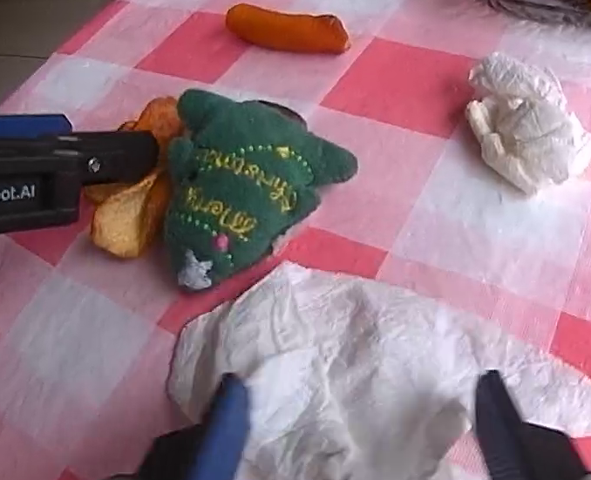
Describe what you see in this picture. A green felt Christmas tree with yellow lettering lies on a red and white checked cloth, along with crumpled white tissues, an orange sausage-shaped item and some golden-brown pieces, with dark gripper parts at the edges.
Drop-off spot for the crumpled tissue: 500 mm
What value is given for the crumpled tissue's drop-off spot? The drop-off spot's value is 500 mm.
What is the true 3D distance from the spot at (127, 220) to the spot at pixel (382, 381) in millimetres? Approx. 101 mm
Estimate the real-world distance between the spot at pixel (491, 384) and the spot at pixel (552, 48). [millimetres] Approx. 176 mm
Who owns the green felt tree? I can't tell from the photo who owns it.
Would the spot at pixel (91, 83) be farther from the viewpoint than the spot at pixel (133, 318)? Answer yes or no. Yes
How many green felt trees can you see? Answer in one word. One
